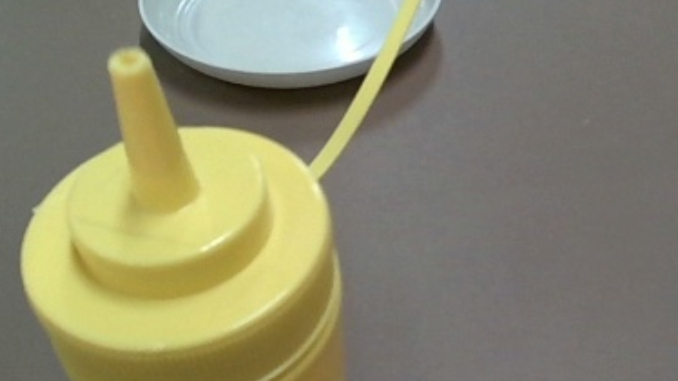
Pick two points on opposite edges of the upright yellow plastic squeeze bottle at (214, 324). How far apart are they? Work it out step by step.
Physical size ≈ 5.7 cm
Edges: (43, 322), (340, 327)
Apparent size = sqrt((340 - 43)^2 + (327 - 322)^2) = 297 px
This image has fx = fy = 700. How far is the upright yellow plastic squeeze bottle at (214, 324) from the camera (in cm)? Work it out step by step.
Depth = focal length * physical size / apparent size = 700 * 5.7 / 297 = 13.4 cm
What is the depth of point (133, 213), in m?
0.13
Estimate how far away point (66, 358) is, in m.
0.13
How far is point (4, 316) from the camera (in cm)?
31.9
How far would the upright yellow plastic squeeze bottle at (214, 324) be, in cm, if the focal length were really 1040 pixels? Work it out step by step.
Depth = focal length * physical size / apparent size = 1040 * 5.7 / 297 = 20.0 cm
